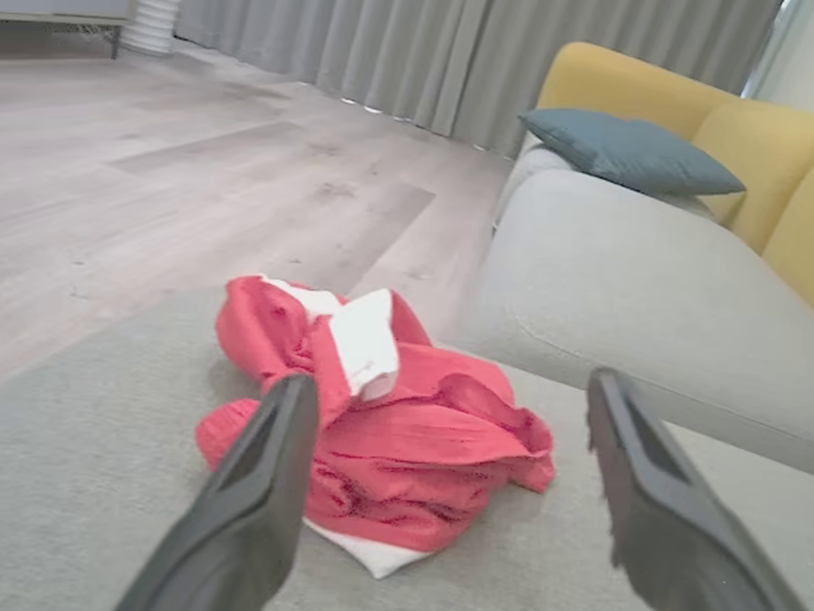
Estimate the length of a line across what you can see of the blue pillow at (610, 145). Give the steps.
Actual size ~ 64.1 cm
Endpoints: (521, 115), (743, 190)
Apparent size = sqrt((743 - 521)**2 + (190 - 115)**2) = 234 px
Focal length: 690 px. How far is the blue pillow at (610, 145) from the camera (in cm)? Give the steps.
Depth = focal length * actual size / apparent size = 690 * 64.1 / 234 = 189.0 cm
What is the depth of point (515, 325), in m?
0.73
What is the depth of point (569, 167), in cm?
174.5
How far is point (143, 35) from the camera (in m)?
3.06
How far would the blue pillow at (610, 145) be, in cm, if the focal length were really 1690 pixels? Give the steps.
Depth = focal length * actual size / apparent size = 1690 * 64.1 / 234 = 462.9 cm
